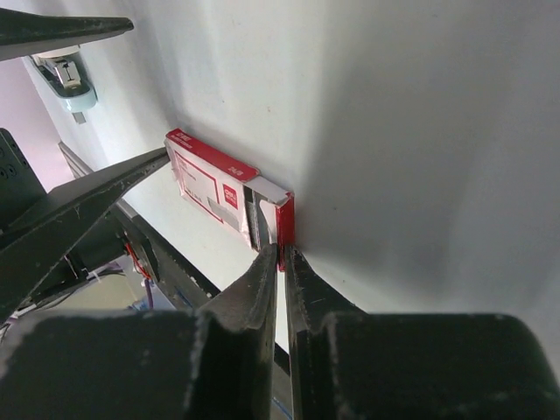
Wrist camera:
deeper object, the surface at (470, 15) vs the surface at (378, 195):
the surface at (378, 195)
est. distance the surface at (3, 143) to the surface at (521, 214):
7.9 inches
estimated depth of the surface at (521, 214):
2.8 inches
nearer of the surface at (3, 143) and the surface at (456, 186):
the surface at (456, 186)
